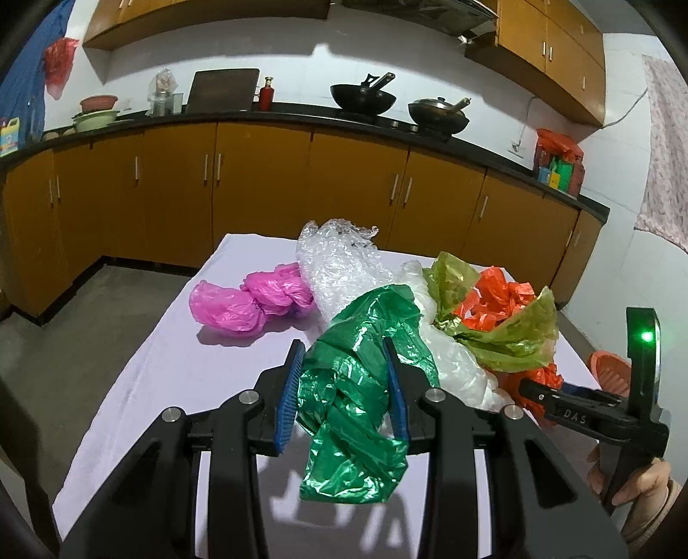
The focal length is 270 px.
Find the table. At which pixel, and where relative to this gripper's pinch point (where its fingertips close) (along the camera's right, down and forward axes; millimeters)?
[172,379], offset (-145, 50, 49)

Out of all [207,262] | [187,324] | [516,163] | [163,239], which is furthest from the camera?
[516,163]

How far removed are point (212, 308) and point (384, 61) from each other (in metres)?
1.624

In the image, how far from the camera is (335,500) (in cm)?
6.2

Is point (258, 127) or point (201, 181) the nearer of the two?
point (258, 127)

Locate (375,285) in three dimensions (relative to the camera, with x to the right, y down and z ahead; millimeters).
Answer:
(28, 5, 236)

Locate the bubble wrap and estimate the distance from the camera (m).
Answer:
(340,267), 0.244 m

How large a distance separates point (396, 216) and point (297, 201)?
40.8 cm

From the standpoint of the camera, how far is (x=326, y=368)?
98 mm

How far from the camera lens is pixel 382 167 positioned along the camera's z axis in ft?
3.145

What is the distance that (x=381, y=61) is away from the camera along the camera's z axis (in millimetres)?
1134

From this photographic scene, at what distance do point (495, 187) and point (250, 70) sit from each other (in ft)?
4.736

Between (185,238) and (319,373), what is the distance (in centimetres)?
119.6

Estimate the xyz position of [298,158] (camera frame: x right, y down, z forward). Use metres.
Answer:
(-0.171, -0.460, 0.920)

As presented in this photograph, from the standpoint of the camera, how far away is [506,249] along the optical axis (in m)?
1.174

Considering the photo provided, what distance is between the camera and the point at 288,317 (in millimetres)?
288

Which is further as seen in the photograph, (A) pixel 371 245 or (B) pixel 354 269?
(A) pixel 371 245

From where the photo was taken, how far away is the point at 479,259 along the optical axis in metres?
1.198

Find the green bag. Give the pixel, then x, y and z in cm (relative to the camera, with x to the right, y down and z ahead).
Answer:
(357, 387), at (0.5, 4.0, 9.4)

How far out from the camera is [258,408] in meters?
0.071
